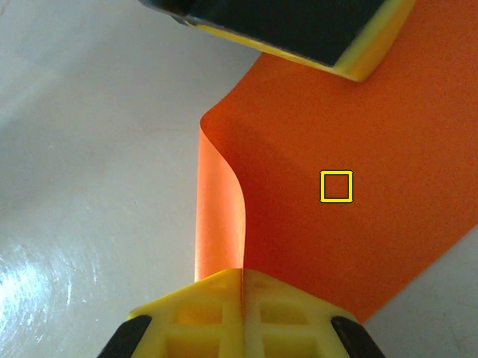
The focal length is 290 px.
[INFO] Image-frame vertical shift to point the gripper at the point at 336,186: Up
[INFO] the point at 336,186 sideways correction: 3 centimeters to the right
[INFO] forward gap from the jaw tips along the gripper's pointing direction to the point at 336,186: 2 centimeters
